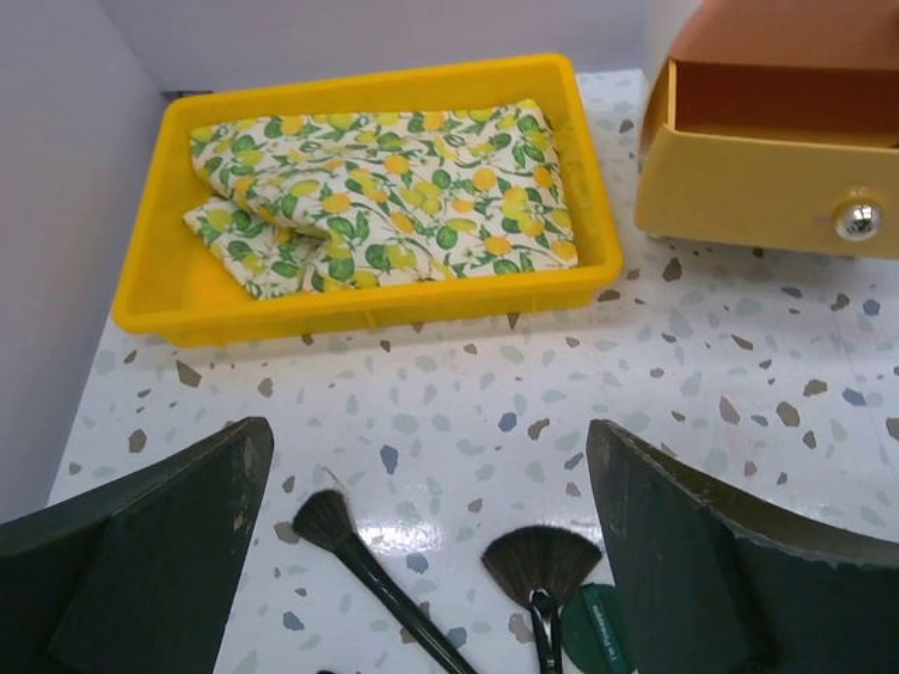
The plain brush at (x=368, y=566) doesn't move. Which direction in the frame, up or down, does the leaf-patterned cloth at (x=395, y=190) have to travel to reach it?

down

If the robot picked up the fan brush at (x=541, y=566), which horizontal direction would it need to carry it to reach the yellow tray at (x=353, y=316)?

left

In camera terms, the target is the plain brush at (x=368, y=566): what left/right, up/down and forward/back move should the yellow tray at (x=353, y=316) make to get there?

right: 2.3 cm, down: 16.4 cm and back: 7.1 cm

